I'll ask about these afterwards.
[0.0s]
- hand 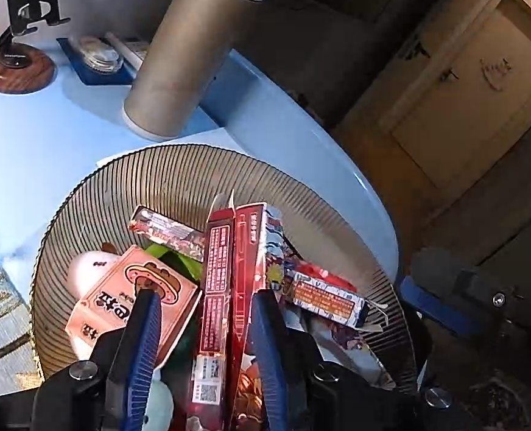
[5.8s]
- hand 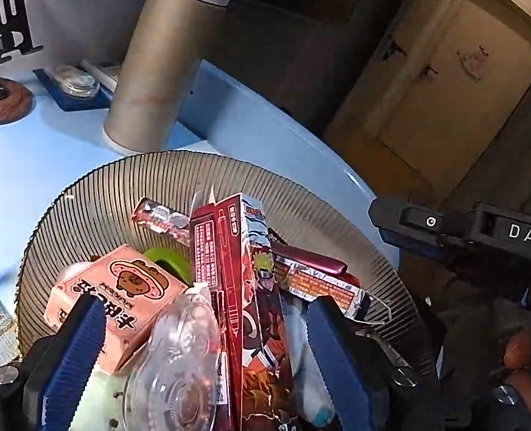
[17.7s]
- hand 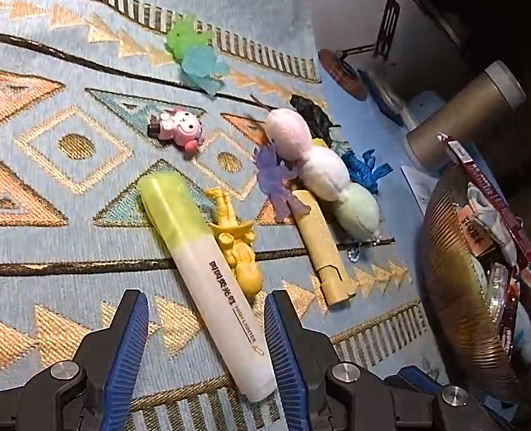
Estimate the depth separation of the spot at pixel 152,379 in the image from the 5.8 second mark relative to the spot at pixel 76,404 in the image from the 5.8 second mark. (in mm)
49 mm

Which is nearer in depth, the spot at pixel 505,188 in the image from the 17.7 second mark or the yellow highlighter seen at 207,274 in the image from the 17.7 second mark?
the yellow highlighter seen at 207,274 in the image from the 17.7 second mark

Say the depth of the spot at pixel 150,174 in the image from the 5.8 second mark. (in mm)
254 mm

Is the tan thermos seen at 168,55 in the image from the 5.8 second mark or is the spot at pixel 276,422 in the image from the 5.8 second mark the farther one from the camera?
the tan thermos seen at 168,55 in the image from the 5.8 second mark

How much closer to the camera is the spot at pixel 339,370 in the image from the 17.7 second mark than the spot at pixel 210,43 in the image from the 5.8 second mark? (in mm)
236 mm

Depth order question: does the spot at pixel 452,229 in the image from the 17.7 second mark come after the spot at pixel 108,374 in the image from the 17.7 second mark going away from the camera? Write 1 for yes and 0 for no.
1

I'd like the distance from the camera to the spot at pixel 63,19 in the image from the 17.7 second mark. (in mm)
179 mm

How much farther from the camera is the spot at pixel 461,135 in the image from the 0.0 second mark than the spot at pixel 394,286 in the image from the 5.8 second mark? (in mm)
3023 mm

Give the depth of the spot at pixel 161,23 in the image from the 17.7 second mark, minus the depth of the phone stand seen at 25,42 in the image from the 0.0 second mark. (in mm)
-63 mm

